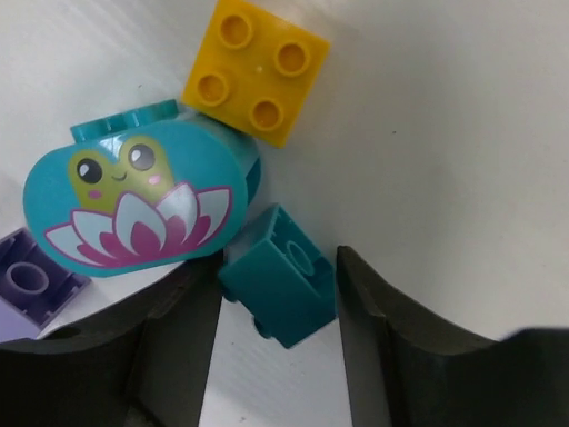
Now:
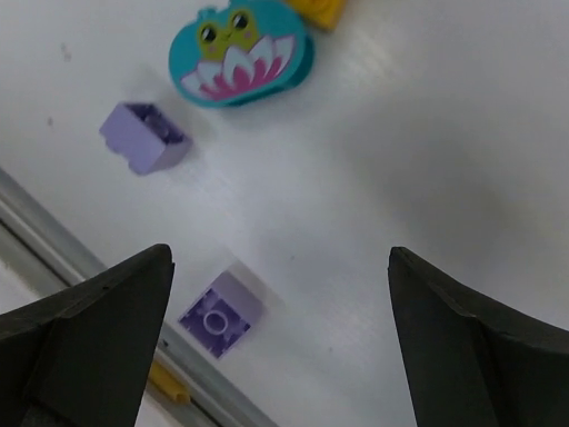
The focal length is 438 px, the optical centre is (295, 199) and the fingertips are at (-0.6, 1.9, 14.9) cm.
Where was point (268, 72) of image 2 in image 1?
[189, 237]
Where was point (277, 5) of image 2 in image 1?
[200, 134]
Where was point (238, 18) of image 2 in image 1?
[137, 153]
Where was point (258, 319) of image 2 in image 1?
out of view
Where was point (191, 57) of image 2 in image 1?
[62, 201]
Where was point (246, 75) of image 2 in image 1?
[153, 237]
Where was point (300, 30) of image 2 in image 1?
[240, 172]
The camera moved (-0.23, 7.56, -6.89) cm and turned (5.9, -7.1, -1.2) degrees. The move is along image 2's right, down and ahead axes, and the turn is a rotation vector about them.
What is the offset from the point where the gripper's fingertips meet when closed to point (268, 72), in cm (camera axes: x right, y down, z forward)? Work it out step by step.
Match in image 1: (189, 237)
Lens distortion: small
Corrected for the turn = (189, 237) rotated by (-5.9, 7.1, 1.2) degrees = (243, 280)
Shift in y = 280 - 72 = 208 px
Pixels from centre = 280 - 199 = 81 px
Depth = (focal length × move down - pixels from centre × move ahead) / shift = (438 × 7.56 - 81 × (-6.89)) / 208 = (3311.28 - (-558.09)) / 208 = 3869.37 / 208 = 18.6 cm
Right of the camera = (x - centre x) × depth / focal length = (268 - 295) × 18.6 / 438 = -1.1 cm
Down from the camera = (y - centre y) × depth / focal length = (72 - 199) × 18.6 / 438 = -5.4 cm
Offset = (right, down, depth) - fingertips = (-1.1, -5.4, 18.6) - (-0.6, 1.9, 14.9) = (-0.5, -7.3, 3.7) cm
Would closing now pinch that exact spot? no
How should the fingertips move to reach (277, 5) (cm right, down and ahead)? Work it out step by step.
Match in image 1: (200, 134)
Lens distortion: small
Corrected for the turn = (200, 134) rotated by (-5.9, 7.1, 1.2) degrees = (257, 179)
Shift in y = 179 - 5 = 174 px
Pixels from centre = 179 - 199 = -20 px
Depth = (focal length × move down - pixels from centre × move ahead) / shift = (438 × 7.56 - (-20) × (-6.89)) / 174 = (3311.28 - 137.8) / 174 = 3173.48 / 174 = 18.2 cm
Right of the camera = (x - centre x) × depth / focal length = (277 - 295) × 18.2 / 438 = -0.7 cm
Down from the camera = (y - centre y) × depth / focal length = (5 - 199) × 18.2 / 438 = -8.1 cm
Offset = (right, down, depth) - fingertips = (-0.7, -8.1, 18.2) - (-0.6, 1.9, 14.9) = (-0.1, -10.0, 3.3) cm
Would closing now pinch that exact spot? no
